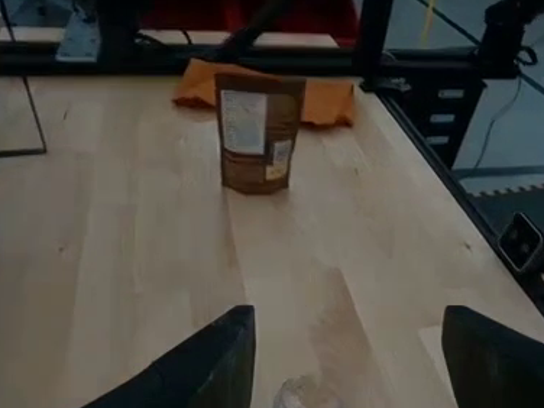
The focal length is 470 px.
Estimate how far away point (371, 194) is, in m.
0.508
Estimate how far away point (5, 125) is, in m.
0.527
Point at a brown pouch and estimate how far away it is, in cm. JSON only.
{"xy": [258, 102], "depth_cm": 41.8}
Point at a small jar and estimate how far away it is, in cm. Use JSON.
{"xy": [307, 402], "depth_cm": 25.5}
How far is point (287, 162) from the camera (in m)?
0.474
